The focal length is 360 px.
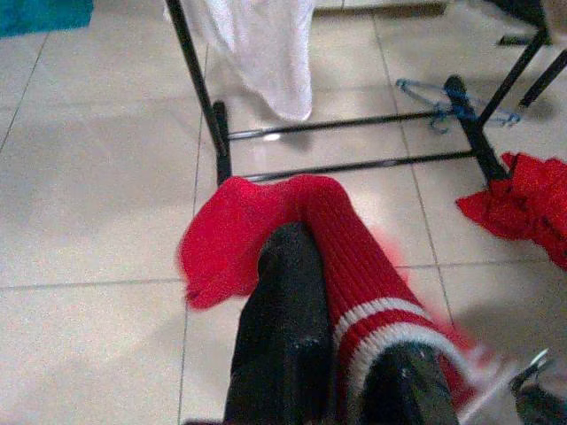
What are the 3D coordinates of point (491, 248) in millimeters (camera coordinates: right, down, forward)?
(447, 80, 793)

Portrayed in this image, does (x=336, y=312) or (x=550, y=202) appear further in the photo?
(x=550, y=202)

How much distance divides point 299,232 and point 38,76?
1273mm

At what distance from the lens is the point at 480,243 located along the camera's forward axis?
2.615 ft

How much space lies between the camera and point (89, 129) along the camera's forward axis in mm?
945

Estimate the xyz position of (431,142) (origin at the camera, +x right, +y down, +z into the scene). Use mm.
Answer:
(361, -174, 907)

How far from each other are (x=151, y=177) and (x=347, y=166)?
47.5cm

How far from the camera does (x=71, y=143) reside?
0.927 meters

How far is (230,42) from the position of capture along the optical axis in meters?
0.625

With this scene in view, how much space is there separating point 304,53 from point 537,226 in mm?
650

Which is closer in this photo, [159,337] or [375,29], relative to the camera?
[159,337]

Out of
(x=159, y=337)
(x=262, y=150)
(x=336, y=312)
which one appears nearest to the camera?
(x=336, y=312)

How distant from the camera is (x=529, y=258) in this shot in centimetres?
78.8

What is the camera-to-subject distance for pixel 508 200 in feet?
2.706

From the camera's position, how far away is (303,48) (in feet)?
1.739

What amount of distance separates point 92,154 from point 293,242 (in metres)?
0.984

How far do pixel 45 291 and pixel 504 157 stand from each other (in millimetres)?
1096

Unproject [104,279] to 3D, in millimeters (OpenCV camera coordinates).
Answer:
(-387, 142, 761)

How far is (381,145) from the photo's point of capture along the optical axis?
909mm

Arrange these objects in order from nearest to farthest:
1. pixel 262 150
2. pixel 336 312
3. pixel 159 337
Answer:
pixel 336 312, pixel 159 337, pixel 262 150

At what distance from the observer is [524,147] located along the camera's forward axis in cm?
90.8

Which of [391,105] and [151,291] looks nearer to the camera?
[151,291]

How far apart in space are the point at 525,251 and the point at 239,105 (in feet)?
2.563
